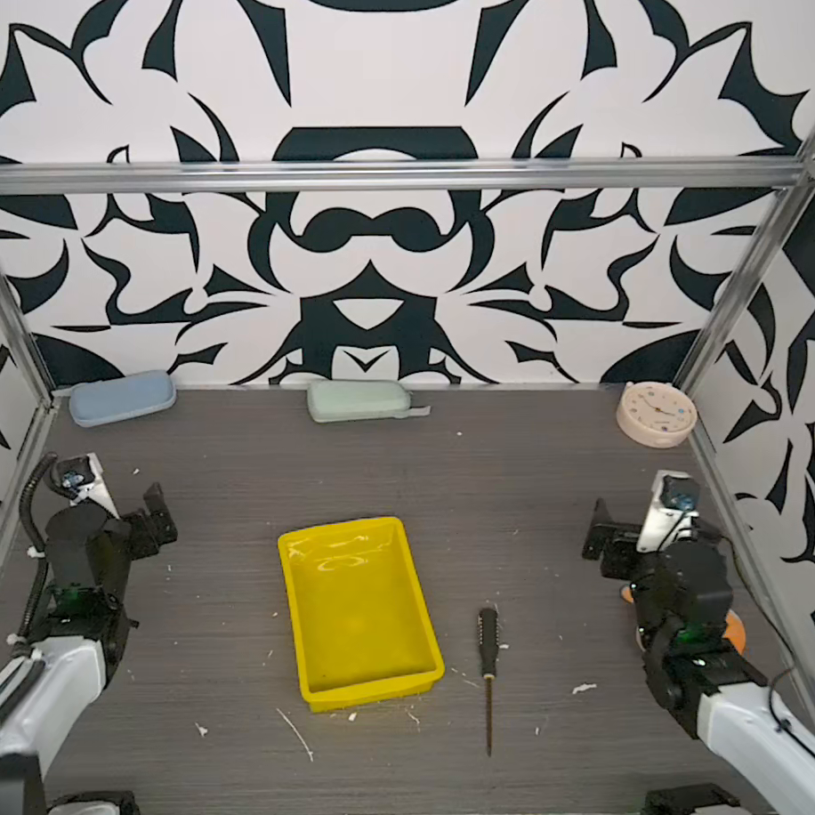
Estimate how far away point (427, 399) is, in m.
1.225
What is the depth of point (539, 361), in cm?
124.6
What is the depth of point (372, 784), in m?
0.815
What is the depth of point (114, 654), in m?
0.648
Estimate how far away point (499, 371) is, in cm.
125.9
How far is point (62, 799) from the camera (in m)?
0.660
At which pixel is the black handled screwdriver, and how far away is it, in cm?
(487, 625), 92.3 cm
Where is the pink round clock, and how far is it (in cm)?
(655, 414), 116.5 cm
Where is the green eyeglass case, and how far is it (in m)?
(327, 402), 1.171 m
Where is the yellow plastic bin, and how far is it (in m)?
(361, 630), 0.930 m
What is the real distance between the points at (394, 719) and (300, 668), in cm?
14.6
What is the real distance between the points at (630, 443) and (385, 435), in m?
0.421
